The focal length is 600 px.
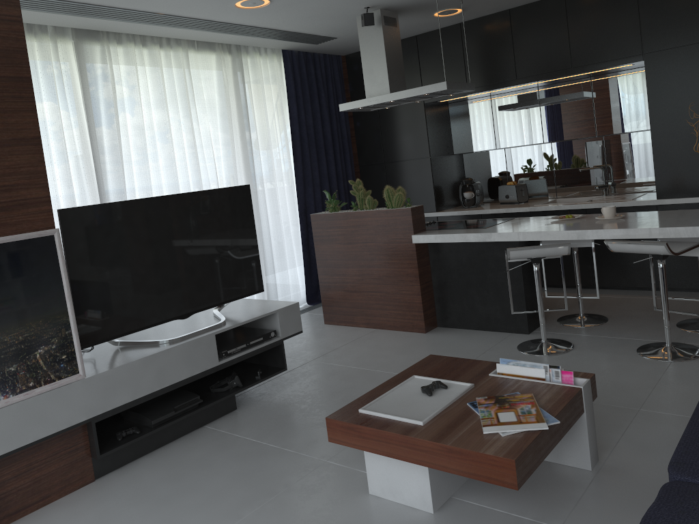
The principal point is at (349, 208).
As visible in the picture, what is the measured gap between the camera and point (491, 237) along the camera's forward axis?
4090mm

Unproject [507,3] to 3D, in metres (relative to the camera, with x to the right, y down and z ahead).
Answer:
(1.36, -1.77, 5.21)

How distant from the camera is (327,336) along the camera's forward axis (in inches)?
190

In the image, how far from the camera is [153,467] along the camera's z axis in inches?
115

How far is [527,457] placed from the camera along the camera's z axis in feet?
6.43

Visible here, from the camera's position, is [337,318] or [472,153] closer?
[337,318]

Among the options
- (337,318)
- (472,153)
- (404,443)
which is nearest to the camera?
(404,443)

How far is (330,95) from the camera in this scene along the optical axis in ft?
21.2

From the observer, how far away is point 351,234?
16.1ft

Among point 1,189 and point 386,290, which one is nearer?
point 1,189

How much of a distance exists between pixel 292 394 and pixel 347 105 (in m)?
2.45

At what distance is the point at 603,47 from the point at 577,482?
3.73m

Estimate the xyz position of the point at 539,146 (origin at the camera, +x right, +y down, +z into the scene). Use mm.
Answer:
(1915, -623, 6073)

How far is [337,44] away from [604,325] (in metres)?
3.59

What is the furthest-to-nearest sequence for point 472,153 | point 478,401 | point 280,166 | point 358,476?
point 472,153, point 280,166, point 358,476, point 478,401

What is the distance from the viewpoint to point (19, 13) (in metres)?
2.69

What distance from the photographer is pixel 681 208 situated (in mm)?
4735

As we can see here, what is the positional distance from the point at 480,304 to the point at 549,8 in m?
2.64

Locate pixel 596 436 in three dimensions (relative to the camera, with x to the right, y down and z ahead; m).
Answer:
(1.10, 1.01, 2.67)

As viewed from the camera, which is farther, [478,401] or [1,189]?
[1,189]

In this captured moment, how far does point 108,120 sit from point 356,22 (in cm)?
220

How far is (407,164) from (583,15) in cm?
218

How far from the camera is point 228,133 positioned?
5410 mm
